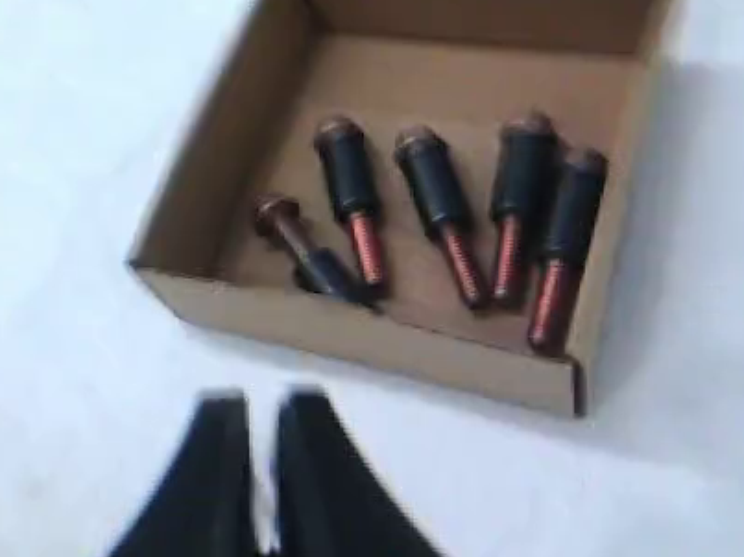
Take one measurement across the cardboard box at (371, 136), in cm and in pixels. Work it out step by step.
Physical size ≈ 15.1 cm
Endpoints: (205, 100), (626, 192)
Size in the image = √((626 - 205)² + (192 - 100)²) = 431 px
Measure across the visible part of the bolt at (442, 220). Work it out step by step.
Physical size ≈ 1.8 cm
Endpoints: (423, 228), (469, 209)
Size in the image = √((469 - 423)² + (228 - 209)²) = 50 px
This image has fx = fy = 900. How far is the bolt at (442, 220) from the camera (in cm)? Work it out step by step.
Distance from the camera = focal length · physical size / size in the image = 900 · 1.8 / 50 = 32.4 cm
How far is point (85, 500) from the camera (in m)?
0.319
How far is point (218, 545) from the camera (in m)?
0.083
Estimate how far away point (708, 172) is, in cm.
31.7
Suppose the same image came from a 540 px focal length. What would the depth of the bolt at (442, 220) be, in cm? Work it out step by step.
Distance from the camera = focal length · physical size / size in the image = 540 · 1.8 / 50 = 19.4 cm
